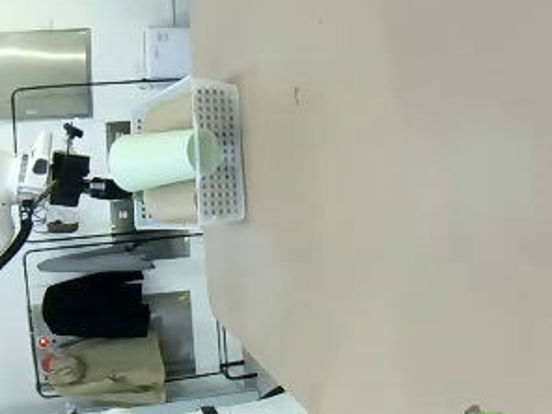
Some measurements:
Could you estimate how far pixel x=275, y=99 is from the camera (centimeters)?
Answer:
It's roughly 77.9 cm from the lens.
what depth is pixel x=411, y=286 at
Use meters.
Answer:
Maybe 0.495 m.
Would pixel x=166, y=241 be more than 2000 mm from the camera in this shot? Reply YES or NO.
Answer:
YES
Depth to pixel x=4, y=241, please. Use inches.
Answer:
Depth: 41.1 in.
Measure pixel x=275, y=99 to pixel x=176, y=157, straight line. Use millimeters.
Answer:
Just about 205 mm.
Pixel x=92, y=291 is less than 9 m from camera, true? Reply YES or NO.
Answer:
YES
